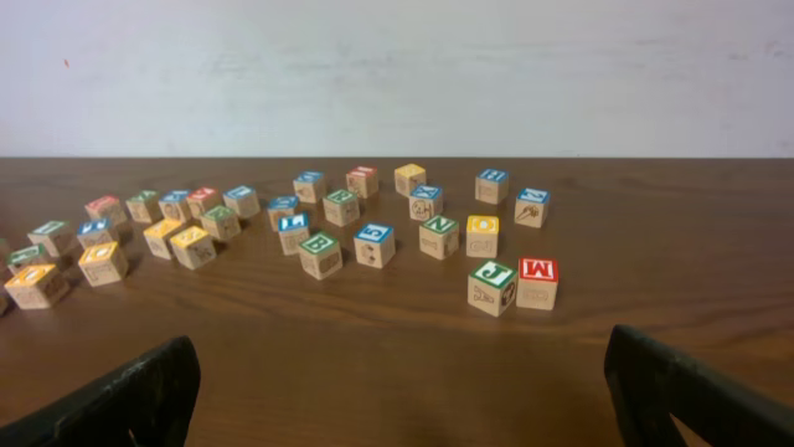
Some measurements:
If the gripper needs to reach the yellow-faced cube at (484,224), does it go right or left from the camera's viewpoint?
Right.

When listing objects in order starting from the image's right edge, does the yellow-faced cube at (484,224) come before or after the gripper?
Before.

